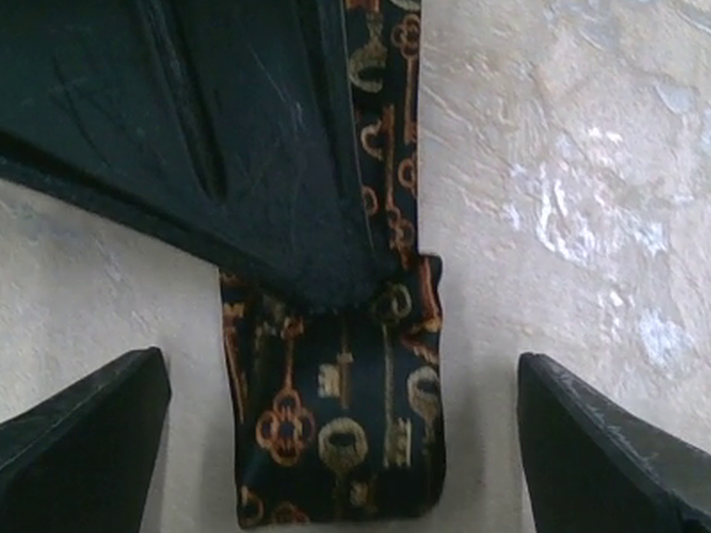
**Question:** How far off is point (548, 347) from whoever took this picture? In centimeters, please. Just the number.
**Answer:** 15.8

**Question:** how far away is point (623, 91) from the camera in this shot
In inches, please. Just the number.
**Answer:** 6.6

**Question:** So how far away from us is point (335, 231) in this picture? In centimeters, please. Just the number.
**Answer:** 12.4

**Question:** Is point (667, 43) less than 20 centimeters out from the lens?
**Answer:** yes

